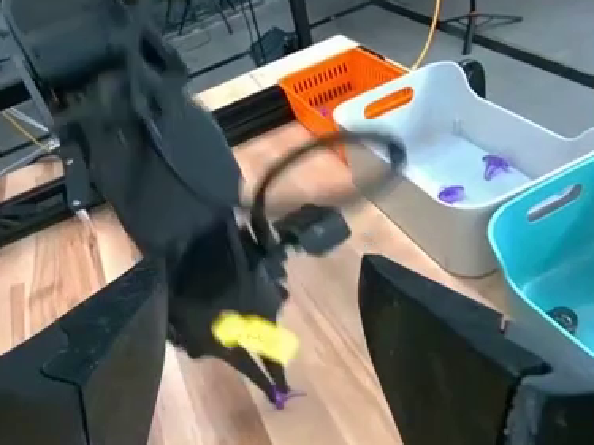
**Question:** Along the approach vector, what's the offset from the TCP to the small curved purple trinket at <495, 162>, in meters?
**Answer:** 0.361 m

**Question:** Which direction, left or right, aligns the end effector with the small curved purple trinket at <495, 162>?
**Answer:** right

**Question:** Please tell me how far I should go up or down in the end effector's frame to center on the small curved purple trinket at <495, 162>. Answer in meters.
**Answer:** down 0.090 m

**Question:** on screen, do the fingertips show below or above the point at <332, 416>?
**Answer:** above

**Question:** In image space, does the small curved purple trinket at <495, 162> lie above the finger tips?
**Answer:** yes

